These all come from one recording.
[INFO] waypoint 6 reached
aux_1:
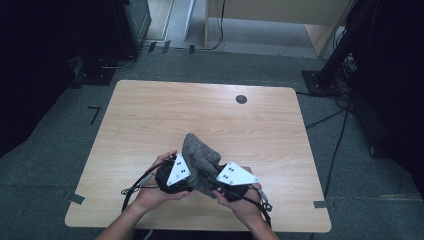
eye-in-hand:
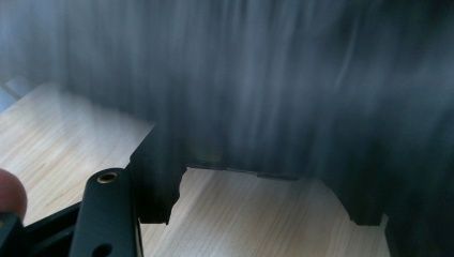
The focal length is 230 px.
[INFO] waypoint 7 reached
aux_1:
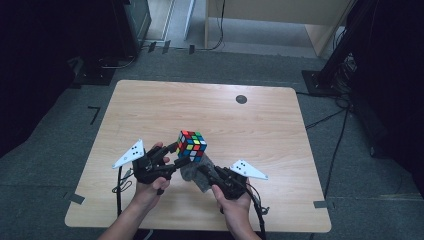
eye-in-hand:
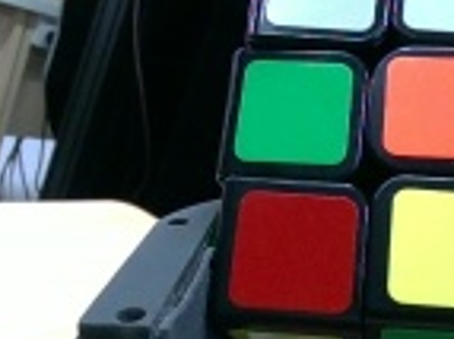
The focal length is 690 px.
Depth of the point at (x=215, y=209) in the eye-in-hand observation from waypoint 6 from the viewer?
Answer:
0.19 m
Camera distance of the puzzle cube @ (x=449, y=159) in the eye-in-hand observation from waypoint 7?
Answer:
0.08 m
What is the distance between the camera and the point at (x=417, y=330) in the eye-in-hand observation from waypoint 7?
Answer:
0.08 m
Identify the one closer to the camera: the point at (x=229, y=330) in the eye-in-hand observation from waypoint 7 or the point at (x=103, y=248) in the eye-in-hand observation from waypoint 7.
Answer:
the point at (x=229, y=330) in the eye-in-hand observation from waypoint 7
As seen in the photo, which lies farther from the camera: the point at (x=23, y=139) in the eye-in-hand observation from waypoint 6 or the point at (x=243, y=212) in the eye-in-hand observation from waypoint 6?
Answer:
the point at (x=23, y=139) in the eye-in-hand observation from waypoint 6
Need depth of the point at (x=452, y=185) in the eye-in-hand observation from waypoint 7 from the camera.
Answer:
0.08 m
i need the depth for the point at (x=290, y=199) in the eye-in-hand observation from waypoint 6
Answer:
0.18 m
